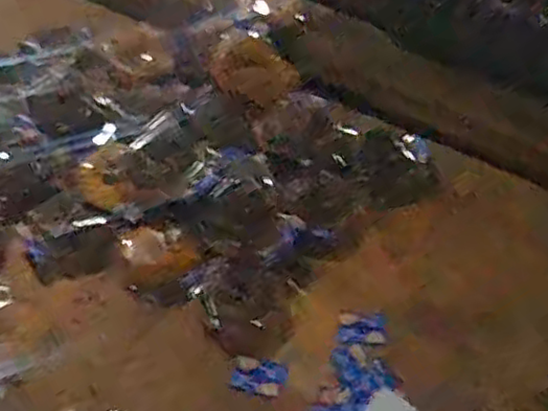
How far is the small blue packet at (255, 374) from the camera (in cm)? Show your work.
Endpoints: (230, 372), (286, 381)
True size ≈ 5.8 cm
Size in the image = √((286 - 230)² + (381 - 372)²) = 57 px
Focal length ≈ 710 px
Depth = focal length × true size / size in the image = 710 × 5.8 / 57 = 72.2 cm
